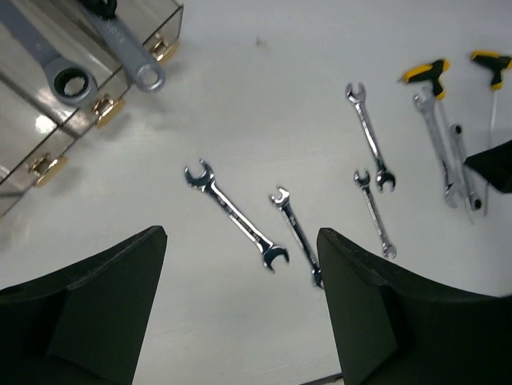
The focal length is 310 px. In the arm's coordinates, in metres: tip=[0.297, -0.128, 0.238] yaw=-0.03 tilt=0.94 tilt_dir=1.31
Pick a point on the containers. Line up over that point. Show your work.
Containers: at (48, 120)
Where the gripper would land: (190, 216)
Error right in the picture ≈ -0.145 m
Error up in the picture ≈ 0.098 m
Picture right, in the arm's axes = (cos(yaw), sin(yaw)) = (cos(-0.03), sin(-0.03)) = (1.000, -0.030)
Picture up, in the arm's axes = (-sin(yaw), cos(yaw)) = (0.030, 1.000)
Move = error right × picture right + error up × picture up = -0.145 × (1.000, -0.030) + 0.098 × (0.030, 1.000) = (-0.142, 0.102) m
New position = tip + move = (0.297, -0.128) + (-0.142, 0.102) = (0.155, -0.026) m
Length of the move = √((-0.142)² + 0.102²) = 0.175 m
Lined up already (within 0.02 m)? 0.175 ≥ 0.02, so no
